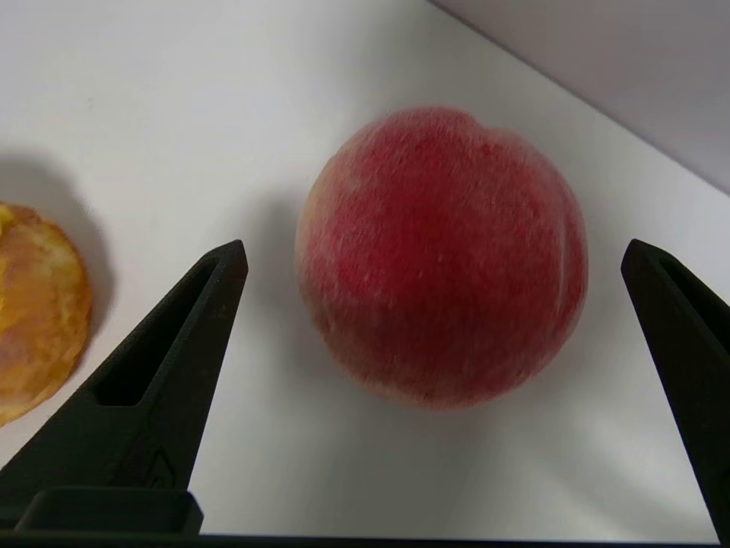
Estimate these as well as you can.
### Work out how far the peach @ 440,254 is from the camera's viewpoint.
The peach @ 440,254 sits about 9.4 centimetres away.

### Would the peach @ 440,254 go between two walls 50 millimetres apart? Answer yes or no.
no

